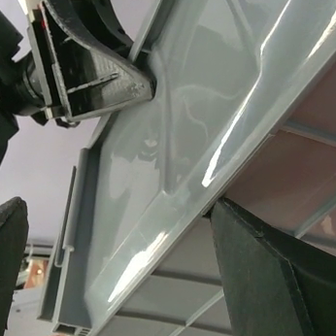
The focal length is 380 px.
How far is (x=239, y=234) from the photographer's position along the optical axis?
11.6cm

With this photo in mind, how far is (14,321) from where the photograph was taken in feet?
1.510

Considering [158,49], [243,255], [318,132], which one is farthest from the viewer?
[158,49]

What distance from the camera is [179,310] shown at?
215 mm

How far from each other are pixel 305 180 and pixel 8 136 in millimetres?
292

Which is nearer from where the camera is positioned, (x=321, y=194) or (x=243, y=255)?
(x=243, y=255)

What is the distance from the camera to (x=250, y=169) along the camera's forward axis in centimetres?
14.9

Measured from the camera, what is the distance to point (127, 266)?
218 mm

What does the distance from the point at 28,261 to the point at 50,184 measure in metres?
0.187

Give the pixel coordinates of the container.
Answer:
(227, 112)

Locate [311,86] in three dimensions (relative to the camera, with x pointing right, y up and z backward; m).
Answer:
(0.045, 0.026, -0.125)

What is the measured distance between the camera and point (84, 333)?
23.8cm

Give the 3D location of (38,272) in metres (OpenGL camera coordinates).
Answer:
(-0.288, -0.232, -0.827)

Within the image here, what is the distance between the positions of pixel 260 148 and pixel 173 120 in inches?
3.44

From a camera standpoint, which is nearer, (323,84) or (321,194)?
(323,84)

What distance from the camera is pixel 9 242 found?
0.121 m

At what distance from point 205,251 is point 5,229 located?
99mm

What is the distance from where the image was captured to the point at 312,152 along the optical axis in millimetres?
148
